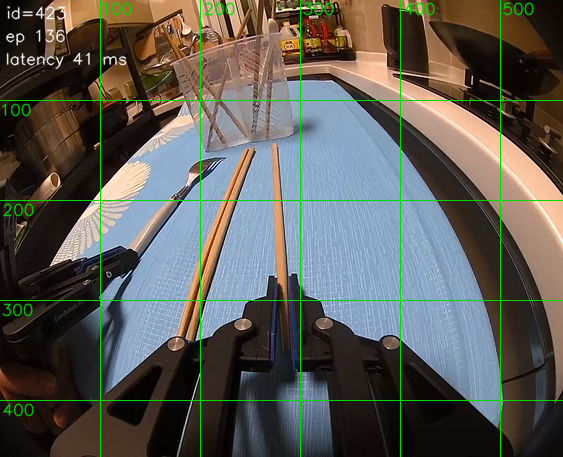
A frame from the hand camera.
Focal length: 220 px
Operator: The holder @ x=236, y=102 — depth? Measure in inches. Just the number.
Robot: 10.0
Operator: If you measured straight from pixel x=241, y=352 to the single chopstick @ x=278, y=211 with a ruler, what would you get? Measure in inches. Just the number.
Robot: 5.0
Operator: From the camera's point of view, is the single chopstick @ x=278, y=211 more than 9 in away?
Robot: No.
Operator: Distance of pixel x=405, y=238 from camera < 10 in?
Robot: Yes.
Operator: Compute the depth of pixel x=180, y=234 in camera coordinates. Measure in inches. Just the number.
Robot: 7.2
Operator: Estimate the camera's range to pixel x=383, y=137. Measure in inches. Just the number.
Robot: 9.6
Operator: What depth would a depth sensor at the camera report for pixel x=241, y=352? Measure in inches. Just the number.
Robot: 2.6
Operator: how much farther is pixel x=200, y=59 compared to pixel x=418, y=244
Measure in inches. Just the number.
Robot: 2.8
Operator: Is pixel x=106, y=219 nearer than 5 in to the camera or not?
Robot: No.
